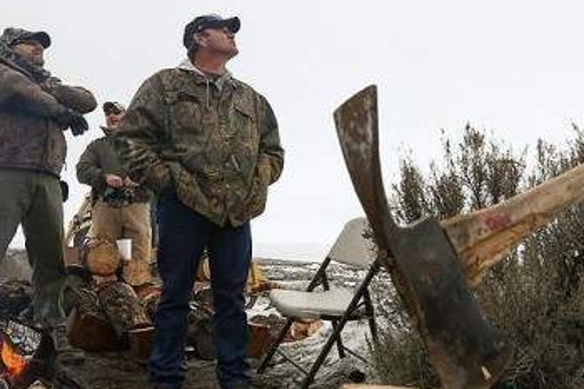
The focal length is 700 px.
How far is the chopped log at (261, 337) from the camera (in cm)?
590.6
